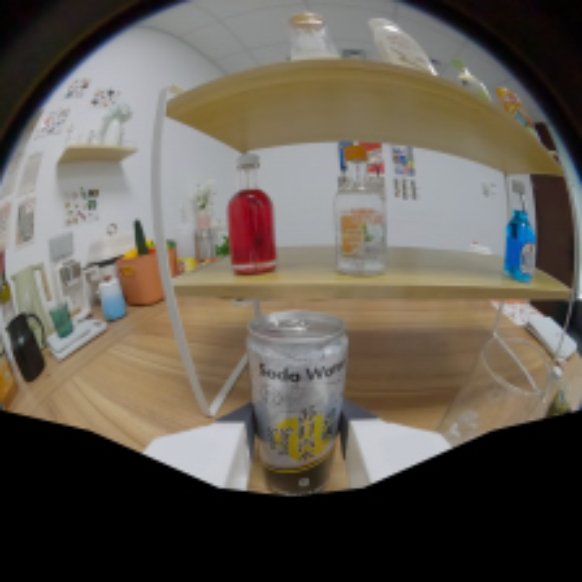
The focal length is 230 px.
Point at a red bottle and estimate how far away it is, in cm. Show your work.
Position in the image: (250, 216)
Edge pixels: (229, 214), (271, 214)
Apparent size = 271 - 229 = 42 px
Physical size ~ 3.2 cm
Depth = focal length * physical size / apparent size = 230 * 3.2 / 42 = 17.5 cm
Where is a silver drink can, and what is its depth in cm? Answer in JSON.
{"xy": [297, 359], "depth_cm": 9.2}
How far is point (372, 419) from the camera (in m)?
0.10
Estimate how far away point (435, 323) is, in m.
0.39
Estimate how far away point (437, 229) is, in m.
1.68
